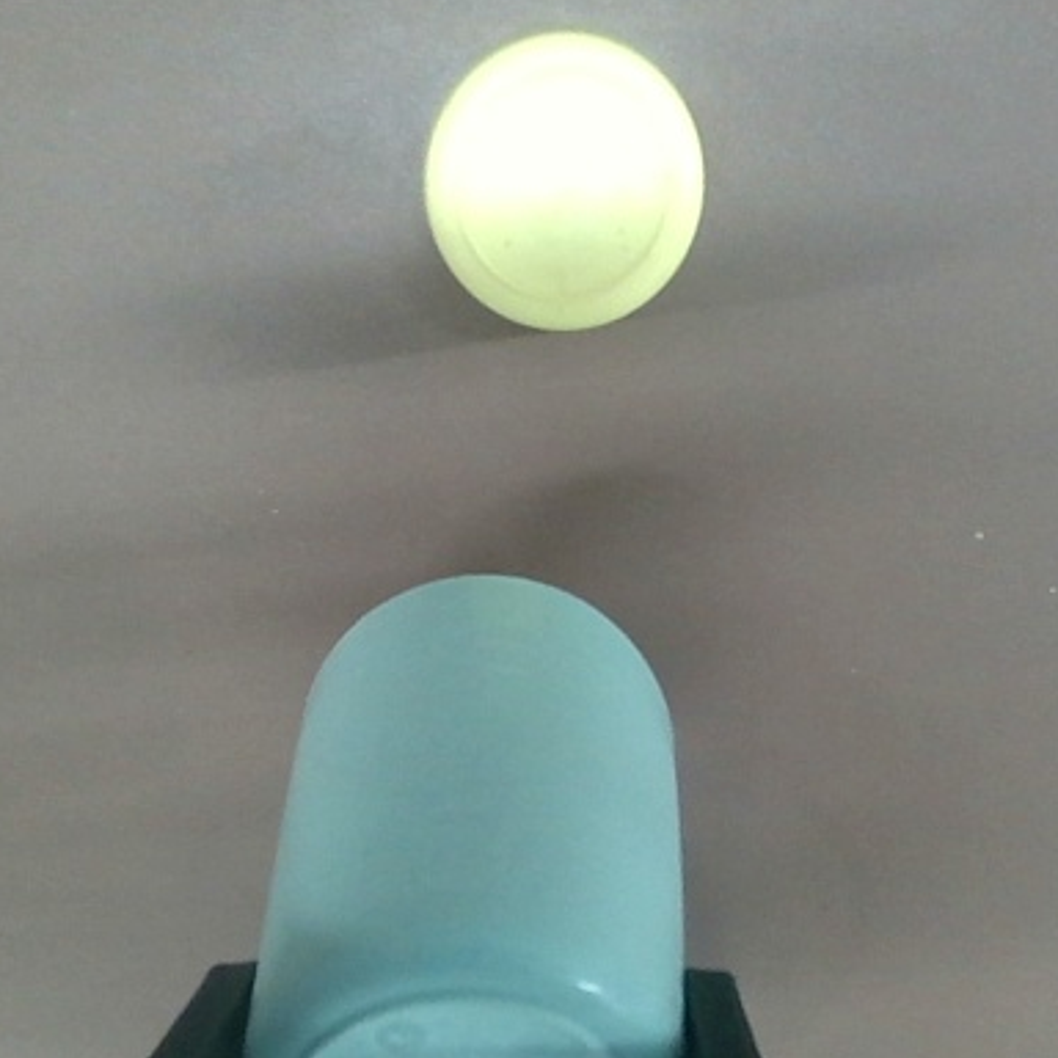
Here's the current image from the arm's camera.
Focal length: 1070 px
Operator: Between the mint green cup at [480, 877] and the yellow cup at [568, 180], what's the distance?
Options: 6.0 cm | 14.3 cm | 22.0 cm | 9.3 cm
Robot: 14.3 cm
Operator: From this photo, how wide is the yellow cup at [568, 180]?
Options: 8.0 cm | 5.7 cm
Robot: 5.7 cm
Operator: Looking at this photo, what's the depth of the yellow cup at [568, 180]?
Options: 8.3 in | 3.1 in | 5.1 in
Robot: 8.3 in
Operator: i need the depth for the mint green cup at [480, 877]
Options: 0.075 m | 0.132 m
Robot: 0.132 m
